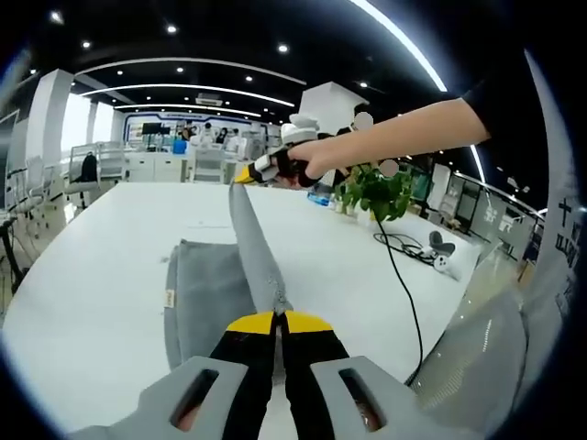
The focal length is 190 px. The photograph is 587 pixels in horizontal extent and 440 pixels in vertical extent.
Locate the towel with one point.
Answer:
(240, 275)

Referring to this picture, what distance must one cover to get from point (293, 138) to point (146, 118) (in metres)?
7.328

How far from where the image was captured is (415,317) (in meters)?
0.320

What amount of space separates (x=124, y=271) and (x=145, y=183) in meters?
0.813

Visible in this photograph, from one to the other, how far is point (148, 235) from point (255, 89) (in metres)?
5.312

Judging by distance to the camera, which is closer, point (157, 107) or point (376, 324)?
point (376, 324)

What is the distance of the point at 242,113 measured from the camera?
19.069 feet

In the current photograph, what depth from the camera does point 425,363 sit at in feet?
0.676

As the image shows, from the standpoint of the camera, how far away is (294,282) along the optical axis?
39.4cm

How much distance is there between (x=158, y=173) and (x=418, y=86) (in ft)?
14.528

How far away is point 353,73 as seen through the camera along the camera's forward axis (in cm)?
259.4

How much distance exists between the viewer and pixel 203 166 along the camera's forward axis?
2.504m

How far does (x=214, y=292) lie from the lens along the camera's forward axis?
310 mm

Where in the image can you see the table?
(83, 275)

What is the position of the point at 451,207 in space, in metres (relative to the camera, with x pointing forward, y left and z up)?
(4.260, -4.956, 0.480)

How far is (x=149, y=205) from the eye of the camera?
60.5 centimetres

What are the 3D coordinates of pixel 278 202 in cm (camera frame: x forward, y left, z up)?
(96.6, 4.2, 10.7)

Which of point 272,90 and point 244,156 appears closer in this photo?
point 244,156

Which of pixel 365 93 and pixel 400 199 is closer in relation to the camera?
pixel 400 199
